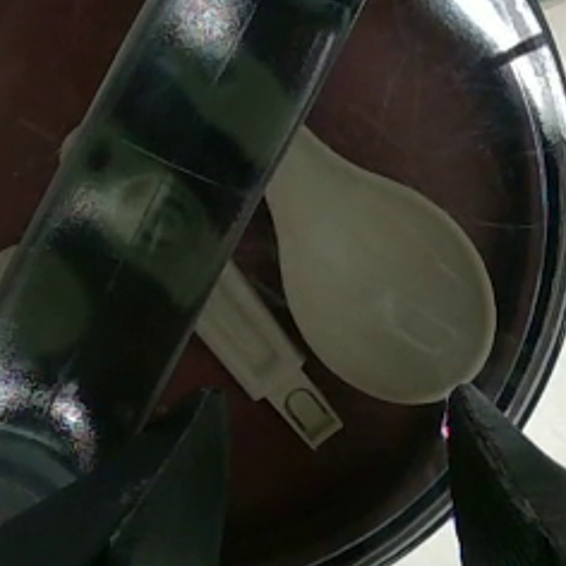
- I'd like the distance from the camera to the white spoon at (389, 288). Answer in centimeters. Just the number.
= 16.4
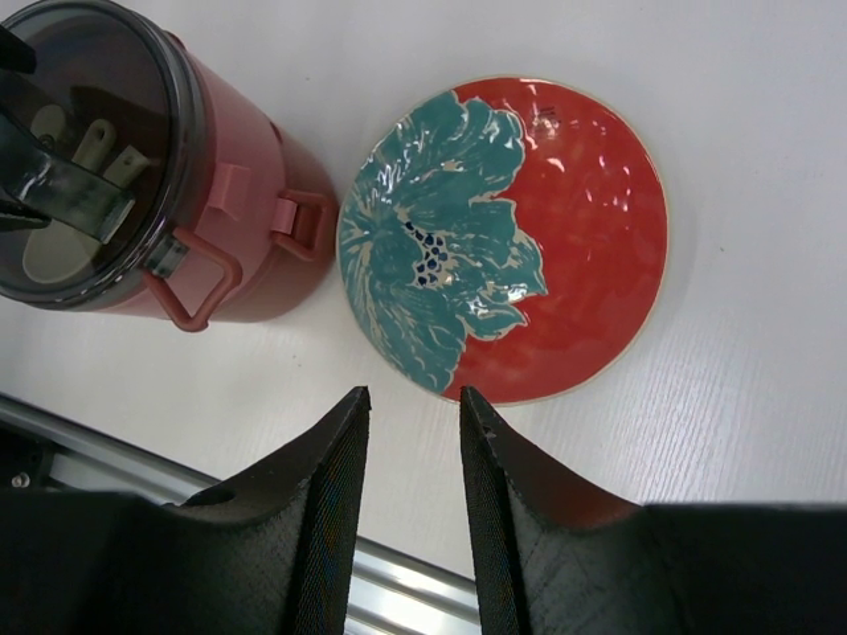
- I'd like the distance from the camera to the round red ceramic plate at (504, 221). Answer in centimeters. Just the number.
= 34.8
